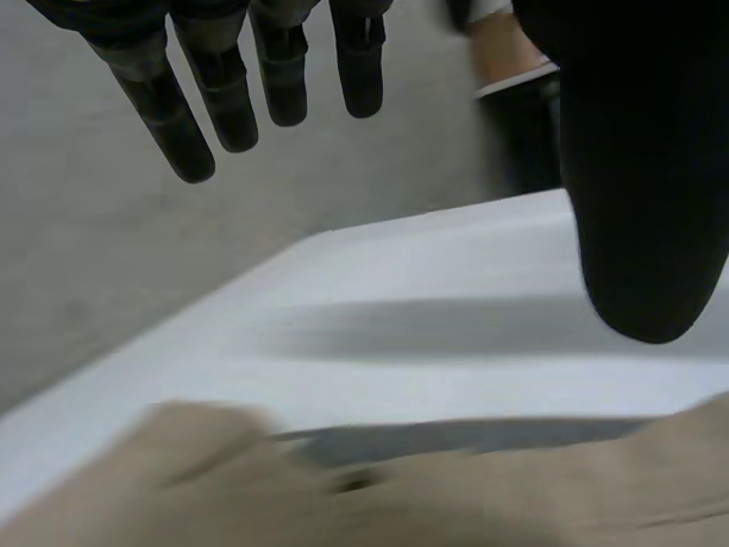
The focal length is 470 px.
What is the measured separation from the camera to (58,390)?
570 millimetres

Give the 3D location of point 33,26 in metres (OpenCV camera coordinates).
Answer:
(-0.421, -0.314, 0.596)

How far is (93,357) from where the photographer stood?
619 millimetres

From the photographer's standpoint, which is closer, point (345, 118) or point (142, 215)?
point (142, 215)

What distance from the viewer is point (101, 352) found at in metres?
0.627

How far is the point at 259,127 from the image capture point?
859mm

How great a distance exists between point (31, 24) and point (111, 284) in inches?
13.54

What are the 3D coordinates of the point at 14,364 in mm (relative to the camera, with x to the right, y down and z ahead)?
(-415, 108, 554)

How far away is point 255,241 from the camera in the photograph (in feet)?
2.740

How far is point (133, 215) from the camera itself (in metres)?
0.675

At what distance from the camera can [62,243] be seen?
60.2cm

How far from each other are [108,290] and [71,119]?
0.765 feet

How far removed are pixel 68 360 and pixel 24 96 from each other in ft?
1.100

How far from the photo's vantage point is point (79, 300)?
2.005 ft

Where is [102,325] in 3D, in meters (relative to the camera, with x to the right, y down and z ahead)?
(-0.353, 0.070, 0.631)

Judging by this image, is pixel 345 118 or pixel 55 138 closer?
pixel 55 138

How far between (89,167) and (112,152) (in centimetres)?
4.0

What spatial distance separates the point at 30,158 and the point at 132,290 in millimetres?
206

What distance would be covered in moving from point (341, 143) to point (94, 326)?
0.627 meters

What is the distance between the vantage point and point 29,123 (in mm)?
584

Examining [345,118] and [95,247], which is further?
[345,118]
